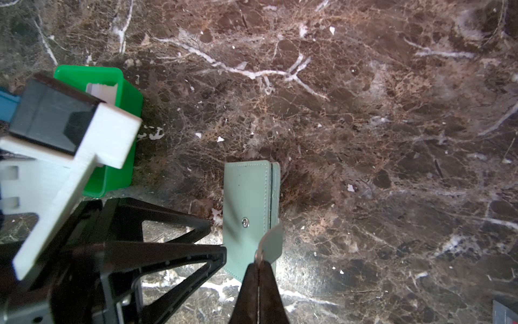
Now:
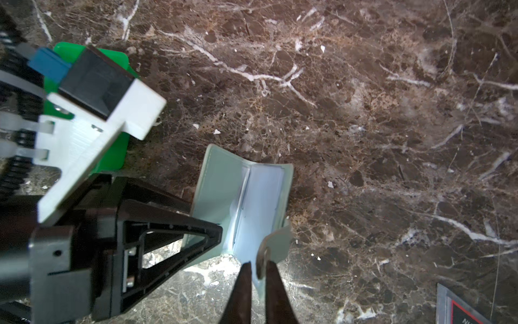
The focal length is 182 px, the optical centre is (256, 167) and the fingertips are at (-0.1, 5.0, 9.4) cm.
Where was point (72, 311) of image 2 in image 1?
out of view
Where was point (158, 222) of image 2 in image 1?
[151, 263]
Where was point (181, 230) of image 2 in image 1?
[179, 263]
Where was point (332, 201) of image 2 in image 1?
[354, 207]
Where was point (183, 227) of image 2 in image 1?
[181, 259]
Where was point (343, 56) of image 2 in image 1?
[358, 35]
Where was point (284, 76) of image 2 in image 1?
[289, 69]
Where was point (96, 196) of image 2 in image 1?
[84, 230]
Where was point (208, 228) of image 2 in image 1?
[210, 253]
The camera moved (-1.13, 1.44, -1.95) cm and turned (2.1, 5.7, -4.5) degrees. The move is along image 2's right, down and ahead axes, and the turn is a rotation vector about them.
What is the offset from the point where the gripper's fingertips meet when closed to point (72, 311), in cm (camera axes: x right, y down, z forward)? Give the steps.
Match in image 1: out of view, so can't triangulate
Estimated depth ~ 8.9 cm
Right of the camera ~ -9.1 cm
Down from the camera ~ 6.6 cm
From the fingertips = (right, down, depth) - fingertips = (-9.1, 6.6, 8.9) - (-0.1, 5.0, 9.4) = (-9.0, 1.6, -0.5) cm
If I closed now, would that point be between the fingertips? no
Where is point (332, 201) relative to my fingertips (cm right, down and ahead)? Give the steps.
Match in image 1: (354, 207)
Lens distortion: small
Without the rotation = (354, 207) rotated by (-2.1, -5.7, 4.5) degrees = (329, 219)
Parallax in y = 219 - 201 = 18 px
Pixels from centre = 219 - 167 = 52 px
Depth = (focal length * move down - pixels from centre * move ahead) / parallax = (182 * 1.44 - 52 * (-1.95)) / 18 = (262.08 - (-101.4)) / 18 = 363.48 / 18 = 20.2 cm
Right of the camera ~ 8.4 cm
Down from the camera ~ 3.4 cm
From the fingertips = (right, down, depth) - fingertips = (8.4, 3.4, 20.2) - (-0.1, 5.0, 9.4) = (8.5, -1.6, 10.8) cm
If I closed now, would that point be between the fingertips? no
